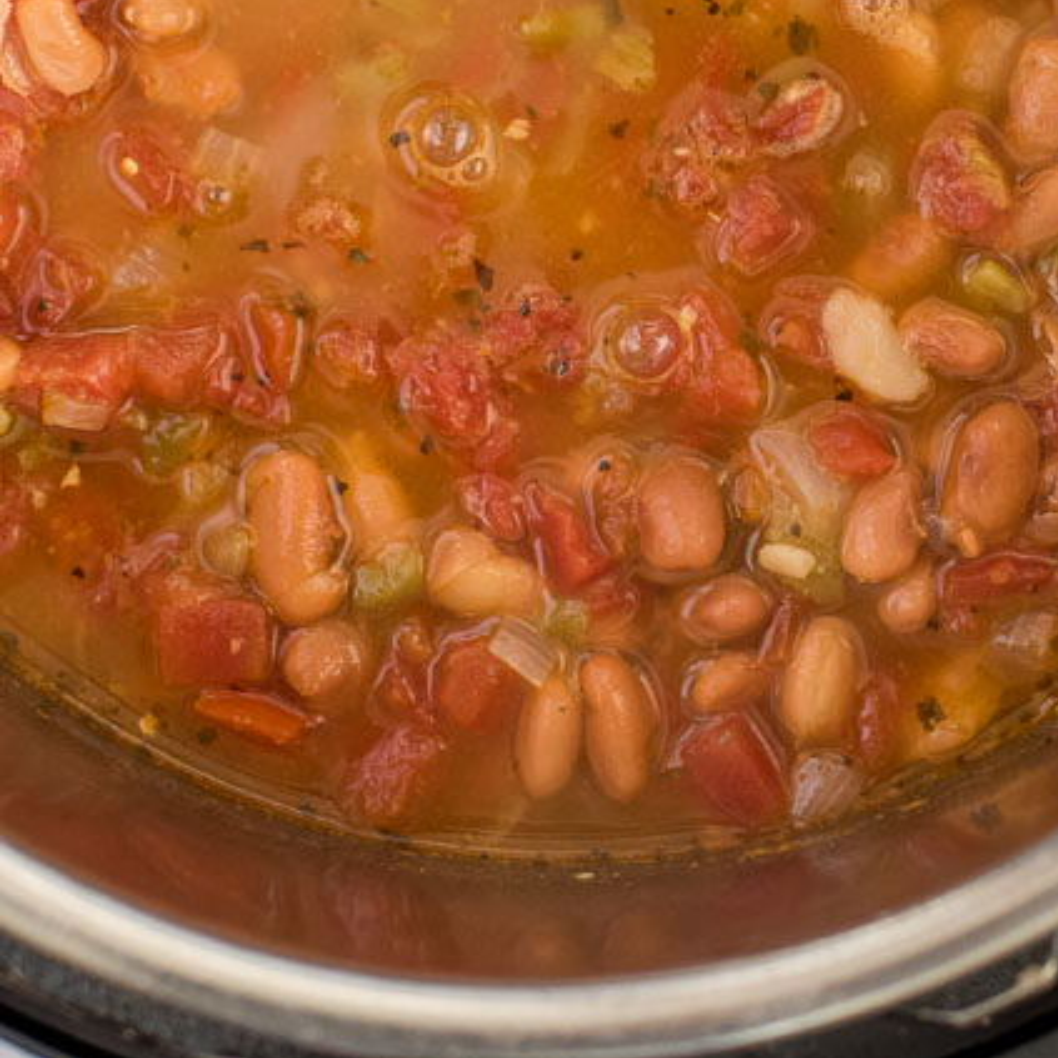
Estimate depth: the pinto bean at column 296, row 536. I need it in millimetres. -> 428 millimetres from the camera.
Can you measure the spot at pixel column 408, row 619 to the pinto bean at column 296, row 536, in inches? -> About 0.7 inches apart.
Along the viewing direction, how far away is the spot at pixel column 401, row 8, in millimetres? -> It's roughly 433 millimetres from the lens.
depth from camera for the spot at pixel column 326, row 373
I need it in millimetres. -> Around 433 millimetres.
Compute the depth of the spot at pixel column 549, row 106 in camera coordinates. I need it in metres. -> It's roughly 0.433 metres from the lens.
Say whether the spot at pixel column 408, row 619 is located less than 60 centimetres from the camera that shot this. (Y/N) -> Y
